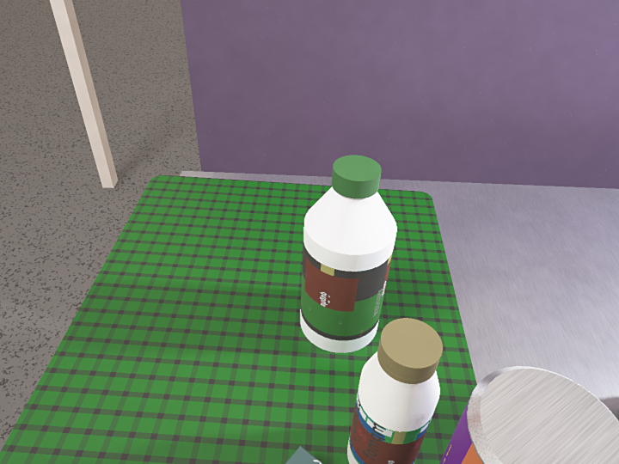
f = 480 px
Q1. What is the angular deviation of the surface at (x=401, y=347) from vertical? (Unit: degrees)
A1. 90

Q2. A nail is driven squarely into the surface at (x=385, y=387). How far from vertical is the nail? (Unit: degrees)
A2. 71

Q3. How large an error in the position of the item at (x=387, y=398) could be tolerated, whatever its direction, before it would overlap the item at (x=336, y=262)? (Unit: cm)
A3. 5.8

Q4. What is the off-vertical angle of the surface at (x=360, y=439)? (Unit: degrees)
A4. 0

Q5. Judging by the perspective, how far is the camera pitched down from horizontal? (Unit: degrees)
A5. 40

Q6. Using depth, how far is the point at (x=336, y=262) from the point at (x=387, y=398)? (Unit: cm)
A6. 9.6

